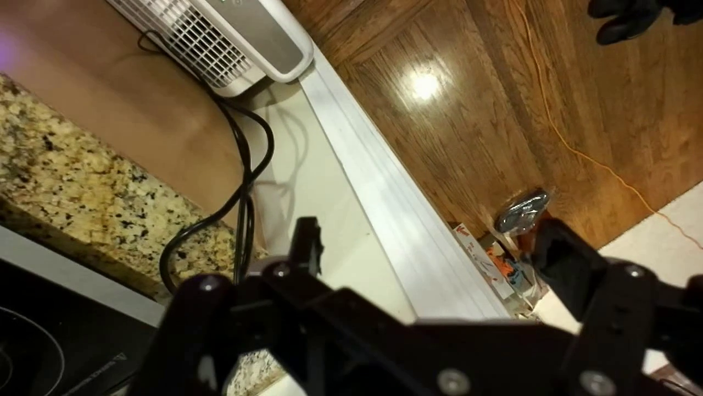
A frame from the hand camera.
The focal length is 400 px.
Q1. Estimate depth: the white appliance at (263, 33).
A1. Its depth is about 0.75m.

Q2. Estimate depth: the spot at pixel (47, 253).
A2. Its depth is about 0.35m.

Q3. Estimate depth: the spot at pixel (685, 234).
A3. Its depth is about 2.73m.

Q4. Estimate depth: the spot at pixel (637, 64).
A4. Its depth is about 1.76m.

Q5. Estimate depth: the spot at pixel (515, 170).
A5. Its depth is about 1.91m.

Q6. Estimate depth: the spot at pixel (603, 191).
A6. Its depth is about 2.21m.

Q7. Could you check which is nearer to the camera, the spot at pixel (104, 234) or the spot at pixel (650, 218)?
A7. Going with the spot at pixel (104, 234).

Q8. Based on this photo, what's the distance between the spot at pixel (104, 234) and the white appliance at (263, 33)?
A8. I get 0.50m.

